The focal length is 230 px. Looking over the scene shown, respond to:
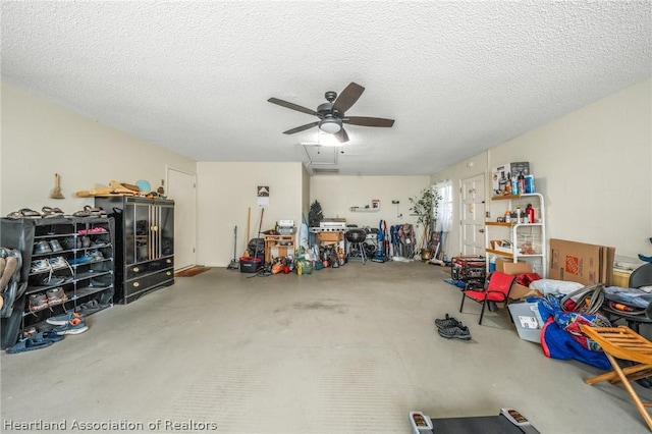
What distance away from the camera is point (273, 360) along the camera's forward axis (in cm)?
203

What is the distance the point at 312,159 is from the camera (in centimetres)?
541

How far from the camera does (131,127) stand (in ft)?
11.6

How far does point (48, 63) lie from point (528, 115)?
521 centimetres

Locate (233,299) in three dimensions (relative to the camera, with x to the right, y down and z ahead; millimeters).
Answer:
(-1413, 1257, 3508)

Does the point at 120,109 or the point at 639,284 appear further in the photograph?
the point at 120,109

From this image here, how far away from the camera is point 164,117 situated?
3148 mm

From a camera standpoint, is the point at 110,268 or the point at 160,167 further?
the point at 160,167

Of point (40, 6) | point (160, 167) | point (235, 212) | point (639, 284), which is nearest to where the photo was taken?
point (40, 6)

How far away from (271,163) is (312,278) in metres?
2.97

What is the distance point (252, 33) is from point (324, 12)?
1.81 feet

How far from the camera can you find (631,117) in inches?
91.3

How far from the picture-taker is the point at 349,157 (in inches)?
204

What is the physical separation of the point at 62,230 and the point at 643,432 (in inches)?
216

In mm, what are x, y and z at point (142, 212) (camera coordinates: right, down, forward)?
(-2908, -72, 3619)

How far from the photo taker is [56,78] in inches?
88.7

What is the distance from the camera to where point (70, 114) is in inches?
115

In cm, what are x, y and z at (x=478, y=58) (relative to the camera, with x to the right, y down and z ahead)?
(127, -132, 190)

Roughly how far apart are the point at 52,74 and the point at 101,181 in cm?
161

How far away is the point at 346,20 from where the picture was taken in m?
1.54

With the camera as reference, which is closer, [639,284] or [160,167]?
[639,284]

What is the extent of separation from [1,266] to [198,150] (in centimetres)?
326

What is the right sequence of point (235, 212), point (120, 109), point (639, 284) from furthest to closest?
point (235, 212) > point (120, 109) > point (639, 284)
